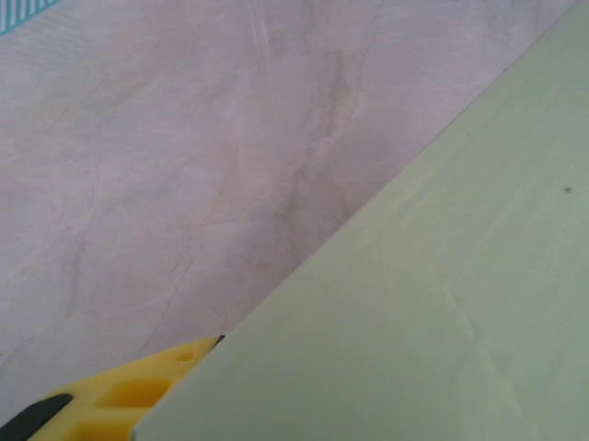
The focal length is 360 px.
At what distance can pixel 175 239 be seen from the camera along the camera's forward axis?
0.615 ft

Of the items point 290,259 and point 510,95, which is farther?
point 290,259

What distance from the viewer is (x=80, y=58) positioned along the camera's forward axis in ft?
0.988

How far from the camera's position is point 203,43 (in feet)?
0.970

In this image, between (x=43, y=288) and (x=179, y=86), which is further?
(x=179, y=86)

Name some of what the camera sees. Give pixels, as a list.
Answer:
- card [442,303]

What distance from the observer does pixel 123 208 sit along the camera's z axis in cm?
20.3

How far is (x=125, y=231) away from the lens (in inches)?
7.61

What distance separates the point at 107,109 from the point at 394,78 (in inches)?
8.00

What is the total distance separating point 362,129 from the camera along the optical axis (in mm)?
220

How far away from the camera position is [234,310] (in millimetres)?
162

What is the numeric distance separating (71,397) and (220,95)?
0.226 metres

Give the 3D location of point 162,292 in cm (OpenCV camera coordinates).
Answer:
(-6.0, 3.4, 17.1)

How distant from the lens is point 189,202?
7.89 inches

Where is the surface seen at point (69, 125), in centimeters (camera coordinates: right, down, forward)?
(-15.4, -6.8, 25.1)

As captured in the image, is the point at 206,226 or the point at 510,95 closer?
the point at 510,95

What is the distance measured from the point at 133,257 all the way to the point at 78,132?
0.120 meters

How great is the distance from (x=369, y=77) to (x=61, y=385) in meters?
0.247
